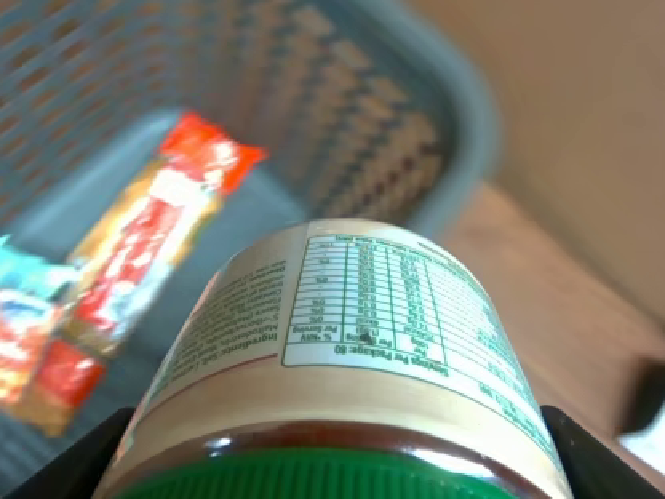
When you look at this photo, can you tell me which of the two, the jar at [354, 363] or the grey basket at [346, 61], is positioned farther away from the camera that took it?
the grey basket
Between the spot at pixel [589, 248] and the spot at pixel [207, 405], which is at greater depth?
the spot at pixel [589, 248]
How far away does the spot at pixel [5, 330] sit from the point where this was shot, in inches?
~15in
